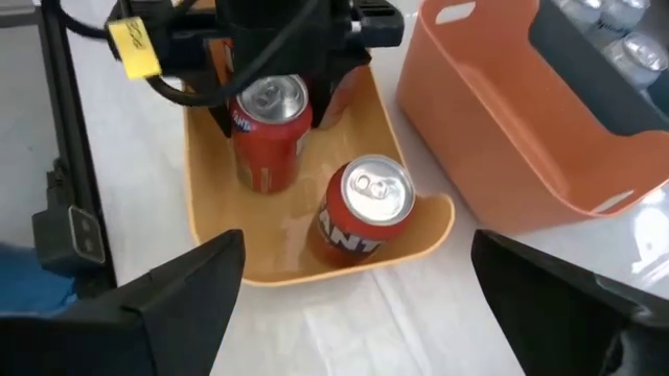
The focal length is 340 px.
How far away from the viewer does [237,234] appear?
100 mm

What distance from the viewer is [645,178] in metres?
0.33

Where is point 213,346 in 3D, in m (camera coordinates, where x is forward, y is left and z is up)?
(0.084, 0.030, -0.039)

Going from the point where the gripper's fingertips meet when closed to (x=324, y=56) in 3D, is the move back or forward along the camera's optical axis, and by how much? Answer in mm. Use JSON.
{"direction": "forward", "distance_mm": 71}

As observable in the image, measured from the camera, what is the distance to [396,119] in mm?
430

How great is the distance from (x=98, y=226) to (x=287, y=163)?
0.582 feet

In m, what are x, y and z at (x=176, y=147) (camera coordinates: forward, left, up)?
(0.356, 0.167, 0.044)

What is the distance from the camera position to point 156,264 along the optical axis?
1.003 ft

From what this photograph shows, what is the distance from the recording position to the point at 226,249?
89mm

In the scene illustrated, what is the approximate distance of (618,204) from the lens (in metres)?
0.30

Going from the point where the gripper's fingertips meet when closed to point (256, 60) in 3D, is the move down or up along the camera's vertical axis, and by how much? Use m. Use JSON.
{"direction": "up", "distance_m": 0.082}

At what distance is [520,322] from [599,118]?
0.43 meters

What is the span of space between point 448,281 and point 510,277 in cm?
27.8

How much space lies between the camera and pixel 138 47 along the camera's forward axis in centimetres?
17.7

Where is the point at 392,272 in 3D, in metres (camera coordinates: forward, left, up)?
(0.344, -0.058, -0.084)

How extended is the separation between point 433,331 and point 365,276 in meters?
0.08

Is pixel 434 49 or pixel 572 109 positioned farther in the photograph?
pixel 572 109

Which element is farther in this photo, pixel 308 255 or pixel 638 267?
pixel 638 267

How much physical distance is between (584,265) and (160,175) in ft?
1.58

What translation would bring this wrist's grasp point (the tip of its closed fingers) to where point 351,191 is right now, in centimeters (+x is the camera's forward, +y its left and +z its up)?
(12.6, -0.1, 1.7)

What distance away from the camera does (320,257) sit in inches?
12.70

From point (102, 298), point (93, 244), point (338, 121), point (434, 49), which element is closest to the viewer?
point (102, 298)

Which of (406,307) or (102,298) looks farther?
(406,307)

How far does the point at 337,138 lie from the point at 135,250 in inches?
9.18

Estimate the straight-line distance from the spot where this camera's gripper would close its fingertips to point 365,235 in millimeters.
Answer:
127

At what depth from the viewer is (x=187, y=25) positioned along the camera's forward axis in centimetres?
20.0

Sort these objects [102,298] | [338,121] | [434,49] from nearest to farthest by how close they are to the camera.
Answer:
[102,298]
[434,49]
[338,121]
